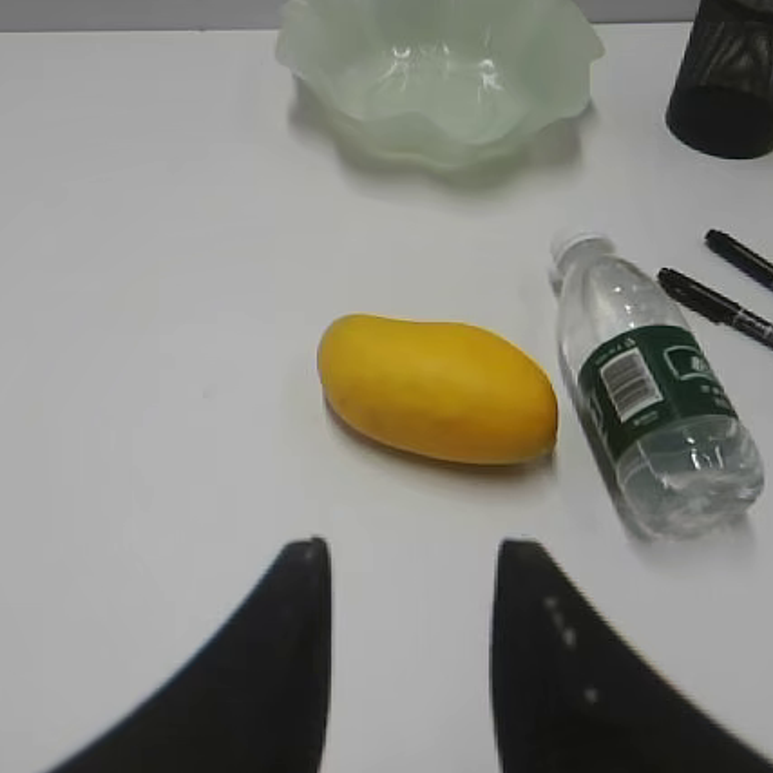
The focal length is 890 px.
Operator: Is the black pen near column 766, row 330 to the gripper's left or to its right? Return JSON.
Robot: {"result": "right"}
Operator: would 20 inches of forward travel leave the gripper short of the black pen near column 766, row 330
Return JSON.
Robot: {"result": false}
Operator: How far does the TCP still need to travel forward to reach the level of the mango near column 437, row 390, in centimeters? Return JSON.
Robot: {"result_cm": 26.3}
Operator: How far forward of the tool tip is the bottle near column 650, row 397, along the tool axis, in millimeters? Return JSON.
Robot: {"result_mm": 259}
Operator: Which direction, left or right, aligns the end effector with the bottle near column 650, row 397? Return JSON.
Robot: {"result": "right"}
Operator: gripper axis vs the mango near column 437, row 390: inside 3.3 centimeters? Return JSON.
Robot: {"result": false}
